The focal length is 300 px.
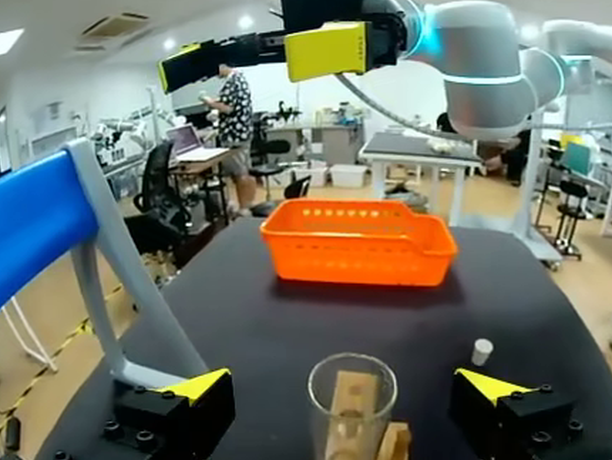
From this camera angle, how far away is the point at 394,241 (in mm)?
399

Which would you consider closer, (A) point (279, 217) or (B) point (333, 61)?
(B) point (333, 61)

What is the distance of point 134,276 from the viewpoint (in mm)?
208

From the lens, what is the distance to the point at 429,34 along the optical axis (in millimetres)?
278

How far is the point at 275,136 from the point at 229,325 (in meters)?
3.777

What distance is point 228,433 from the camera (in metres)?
0.236

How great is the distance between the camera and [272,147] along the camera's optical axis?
2733 mm

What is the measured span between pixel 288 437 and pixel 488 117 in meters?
0.396

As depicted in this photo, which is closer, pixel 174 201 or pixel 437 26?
pixel 437 26

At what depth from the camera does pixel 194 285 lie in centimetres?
48.1

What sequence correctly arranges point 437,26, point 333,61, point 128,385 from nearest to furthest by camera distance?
point 333,61 → point 437,26 → point 128,385

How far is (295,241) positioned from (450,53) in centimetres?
32.3

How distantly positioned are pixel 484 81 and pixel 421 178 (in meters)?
3.898

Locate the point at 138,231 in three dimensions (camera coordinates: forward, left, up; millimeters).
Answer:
(1384, 861, 14)

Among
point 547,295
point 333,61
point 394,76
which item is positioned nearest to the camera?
point 333,61

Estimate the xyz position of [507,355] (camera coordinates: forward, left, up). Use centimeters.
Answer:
(28.5, -24.4, -14.9)

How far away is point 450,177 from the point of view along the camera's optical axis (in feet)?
13.693

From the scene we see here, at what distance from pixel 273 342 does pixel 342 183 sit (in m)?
3.393

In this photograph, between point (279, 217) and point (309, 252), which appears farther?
point (279, 217)

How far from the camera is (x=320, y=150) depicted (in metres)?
3.830

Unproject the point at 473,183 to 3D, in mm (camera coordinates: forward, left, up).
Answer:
(4004, -2471, 765)

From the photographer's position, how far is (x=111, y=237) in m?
0.194

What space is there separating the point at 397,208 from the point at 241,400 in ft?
1.338
